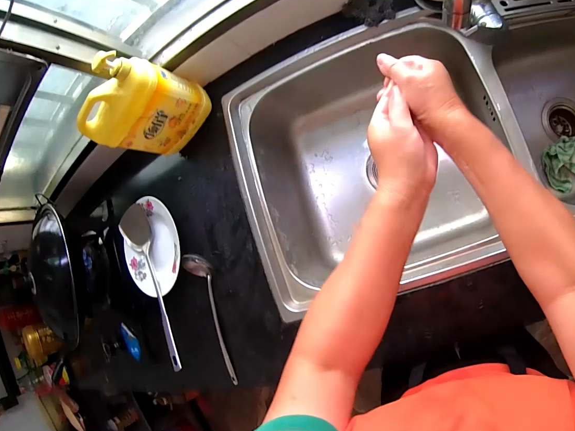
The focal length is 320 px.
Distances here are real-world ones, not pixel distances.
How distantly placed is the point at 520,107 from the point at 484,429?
584mm

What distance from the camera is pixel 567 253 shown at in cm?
18.7

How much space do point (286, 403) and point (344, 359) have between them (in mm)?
69

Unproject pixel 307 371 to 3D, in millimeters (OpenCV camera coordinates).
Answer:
(12, 138, 264)

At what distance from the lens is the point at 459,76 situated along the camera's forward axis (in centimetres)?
50.1

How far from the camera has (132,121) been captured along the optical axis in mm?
461

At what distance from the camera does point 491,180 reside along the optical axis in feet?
0.810

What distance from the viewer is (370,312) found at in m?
0.282

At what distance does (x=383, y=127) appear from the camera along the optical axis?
0.974 ft

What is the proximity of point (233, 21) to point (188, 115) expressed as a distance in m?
0.178

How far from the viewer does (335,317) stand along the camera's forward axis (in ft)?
0.920

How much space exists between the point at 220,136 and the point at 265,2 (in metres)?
0.252

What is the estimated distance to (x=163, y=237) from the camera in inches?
24.95

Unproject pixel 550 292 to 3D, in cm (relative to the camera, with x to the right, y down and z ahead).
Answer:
(22.5, 6.6, 20.4)

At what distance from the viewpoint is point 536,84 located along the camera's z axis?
45.3 cm

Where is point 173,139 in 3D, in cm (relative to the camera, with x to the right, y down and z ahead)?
(-22.2, -14.1, 56.9)

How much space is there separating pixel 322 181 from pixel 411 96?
16.59 inches
